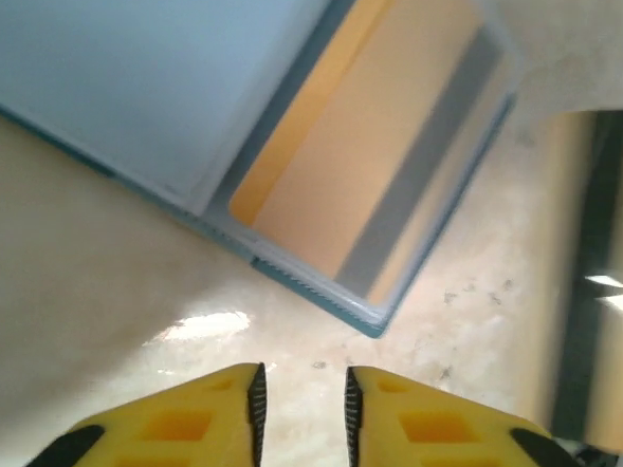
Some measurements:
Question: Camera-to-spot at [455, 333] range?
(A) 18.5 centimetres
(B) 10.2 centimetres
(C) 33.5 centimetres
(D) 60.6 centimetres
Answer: A

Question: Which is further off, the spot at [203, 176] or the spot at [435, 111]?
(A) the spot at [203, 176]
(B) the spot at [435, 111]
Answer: B

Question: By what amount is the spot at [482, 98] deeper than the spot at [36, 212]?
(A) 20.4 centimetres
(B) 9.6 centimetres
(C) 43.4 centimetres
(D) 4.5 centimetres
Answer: D

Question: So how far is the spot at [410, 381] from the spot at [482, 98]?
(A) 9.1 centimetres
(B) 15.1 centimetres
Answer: A

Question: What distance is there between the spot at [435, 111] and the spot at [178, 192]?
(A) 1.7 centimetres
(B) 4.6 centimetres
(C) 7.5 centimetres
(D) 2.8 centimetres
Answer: C

